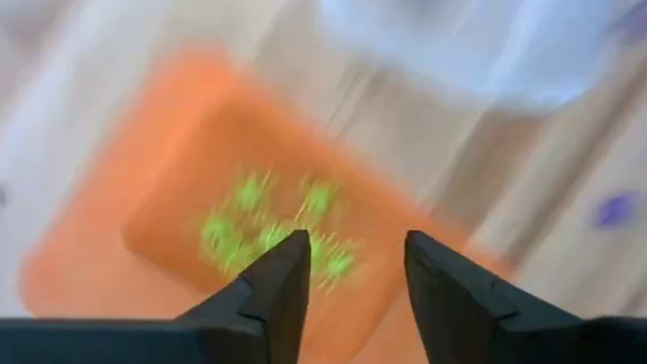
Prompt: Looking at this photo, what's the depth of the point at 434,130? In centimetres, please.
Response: Estimated at 22.2 cm.

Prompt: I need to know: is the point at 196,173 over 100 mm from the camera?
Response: Yes.

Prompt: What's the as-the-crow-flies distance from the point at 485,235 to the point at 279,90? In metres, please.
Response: ~0.160 m

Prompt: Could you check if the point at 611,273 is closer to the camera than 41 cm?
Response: Yes.

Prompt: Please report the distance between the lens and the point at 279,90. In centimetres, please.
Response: Estimated at 20.7 cm.

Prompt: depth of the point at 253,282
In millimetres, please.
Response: 72 mm, roughly.

